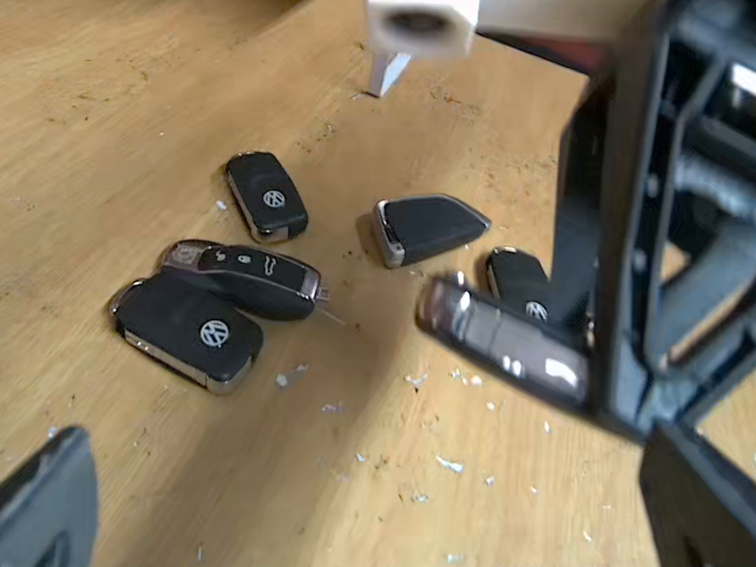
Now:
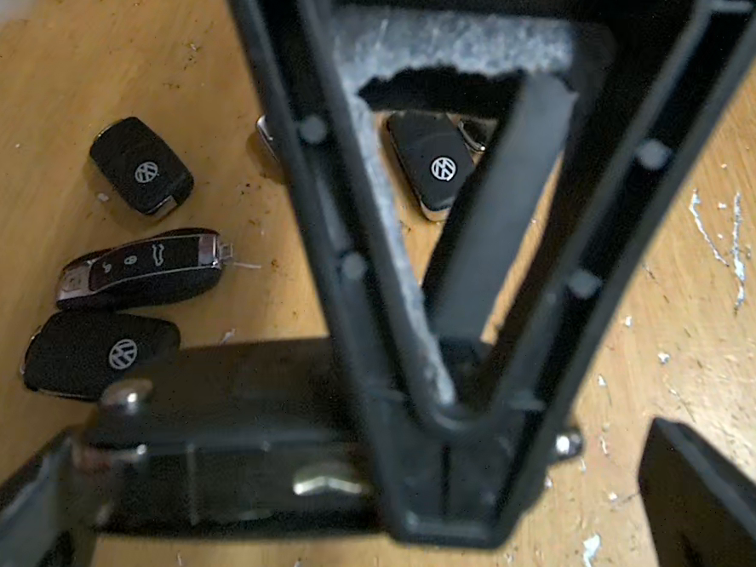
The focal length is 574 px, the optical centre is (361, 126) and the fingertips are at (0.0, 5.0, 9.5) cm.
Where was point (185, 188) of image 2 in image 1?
[300, 227]
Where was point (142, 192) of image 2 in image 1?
[264, 213]
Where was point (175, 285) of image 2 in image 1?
[274, 300]
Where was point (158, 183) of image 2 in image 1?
[281, 212]
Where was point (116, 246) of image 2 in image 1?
[229, 244]
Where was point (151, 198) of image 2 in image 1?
[270, 221]
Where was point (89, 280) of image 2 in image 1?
[199, 260]
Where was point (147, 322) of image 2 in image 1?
[241, 318]
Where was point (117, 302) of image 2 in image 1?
[218, 291]
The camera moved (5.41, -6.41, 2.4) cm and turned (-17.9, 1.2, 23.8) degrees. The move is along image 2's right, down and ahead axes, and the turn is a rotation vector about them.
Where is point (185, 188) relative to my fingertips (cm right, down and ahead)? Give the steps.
Match in image 1: (300, 227)
Lens distortion: small
With the camera's turn undone = (300, 227) rotated by (17.9, -1.2, -23.8) degrees = (298, 70)
Shift in y = 70 - 188 = -118 px
Pixels from centre = 70 - 126 = -56 px
Depth = (focal length · move down - pixels from centre · move ahead) / shift = (574 · (-6.41) - (-56) · 2.4) / (-118) = (-3679.34 - (-134.4)) / (-118) = -3544.94 / (-118) = 30.0 cm
Right of the camera ≈ -9.3 cm
Down from the camera ≈ 3.0 cm
From the fingertips = (right, down, depth) - fingertips = (-9.3, 3.0, 30.0) - (0.0, 5.0, 9.5) = (-9.3, -2.0, 20.5) cm
Between the fingers? no
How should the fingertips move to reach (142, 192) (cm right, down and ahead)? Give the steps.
Match in image 1: (264, 213)
Lens distortion: small
With the camera's turn undone = (264, 213) rotated by (17.9, -1.2, -23.8) degrees = (259, 72)
Shift in y = 72 - 192 = -120 px
Pixels from centre = 72 - 126 = -54 px
Depth = (focal length · move down - pixels from centre · move ahead) / shift = (574 · (-6.41) - (-54) · 2.4) / (-120) = (-3679.34 - (-129.6)) / (-120) = -3549.74 / (-120) = 29.6 cm
Right of the camera ≈ -11.4 cm
Down from the camera ≈ 3.2 cm
From the fingertips = (right, down, depth) - fingertips = (-11.4, 3.2, 29.6) - (0.0, 5.0, 9.5) = (-11.4, -1.8, 20.1) cm
Between the fingers? no
